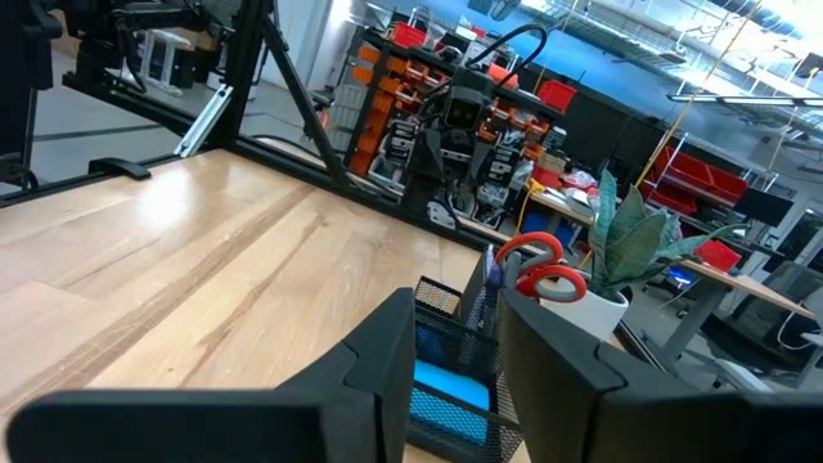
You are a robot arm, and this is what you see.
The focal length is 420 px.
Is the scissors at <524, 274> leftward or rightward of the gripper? Confirmed: right.
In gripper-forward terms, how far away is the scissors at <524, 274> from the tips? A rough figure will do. 22 centimeters ahead.
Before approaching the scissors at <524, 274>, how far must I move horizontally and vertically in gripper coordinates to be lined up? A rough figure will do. You'd move 8 centimeters to the right and 10 centimeters down.
